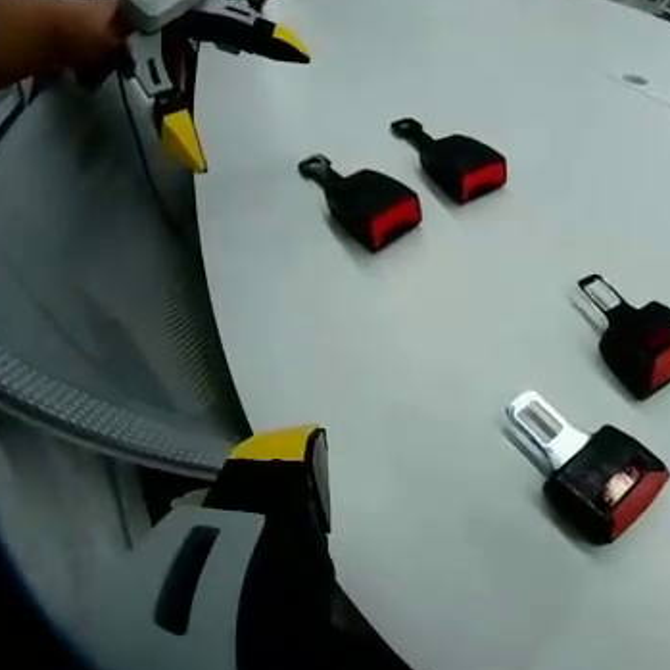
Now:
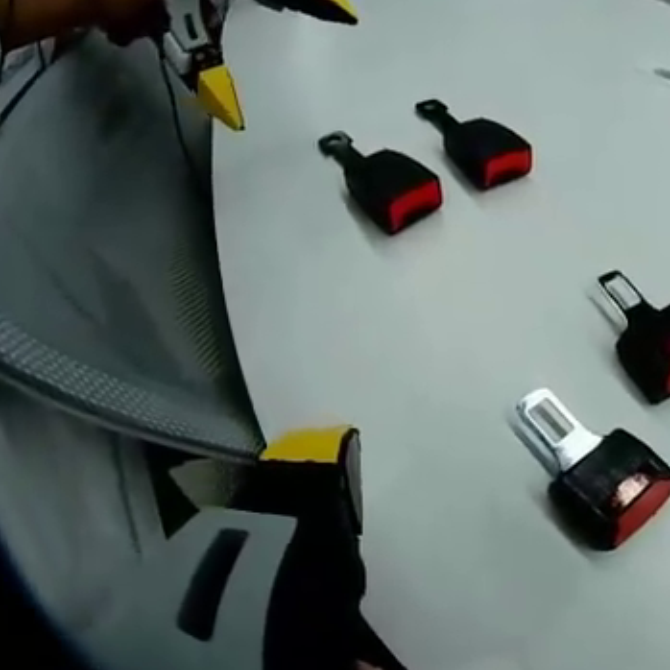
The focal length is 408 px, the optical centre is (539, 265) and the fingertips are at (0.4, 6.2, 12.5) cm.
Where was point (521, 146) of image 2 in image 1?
[495, 159]
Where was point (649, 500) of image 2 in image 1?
[642, 493]
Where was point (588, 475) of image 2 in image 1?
[580, 471]
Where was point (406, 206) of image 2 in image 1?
[386, 223]
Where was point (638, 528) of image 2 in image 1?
[632, 522]
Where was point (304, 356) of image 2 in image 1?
[295, 375]
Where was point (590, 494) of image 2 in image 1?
[583, 490]
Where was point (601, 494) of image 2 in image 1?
[595, 489]
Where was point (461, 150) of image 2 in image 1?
[438, 166]
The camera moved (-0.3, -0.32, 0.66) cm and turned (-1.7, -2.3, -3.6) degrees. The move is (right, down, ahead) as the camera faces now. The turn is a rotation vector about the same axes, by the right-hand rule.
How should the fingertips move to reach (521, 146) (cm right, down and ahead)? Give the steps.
Match in image 1: (495, 159)
Lens distortion: small
Without the rotation = (495, 159) rotated by (1.7, 2.3, 3.6) degrees = (518, 144)
Disparity in x = 518 - 521 = -3 px, too small to triangulate
Depth by eye ≈ 33.4 cm
Right of the camera ≈ -1.5 cm
Down from the camera ≈ -10.1 cm
Offset = (right, down, depth) - fingertips = (-1.5, -10.1, 33.4) - (0.4, 6.2, 12.5) = (-1.9, -16.3, 20.9) cm
Is that point where the fingertips would close? no
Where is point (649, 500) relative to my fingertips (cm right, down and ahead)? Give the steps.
Match in image 1: (642, 493)
Lens distortion: too large to triangulate
Depth by eye ≈ 16.4 cm
Right of the camera ≈ 5.2 cm
Down from the camera ≈ 11.1 cm
Offset = (right, down, depth) - fingertips = (5.2, 11.1, 16.4) - (0.4, 6.2, 12.5) = (4.8, 4.9, 3.9) cm
Is that point where the fingertips would close? no
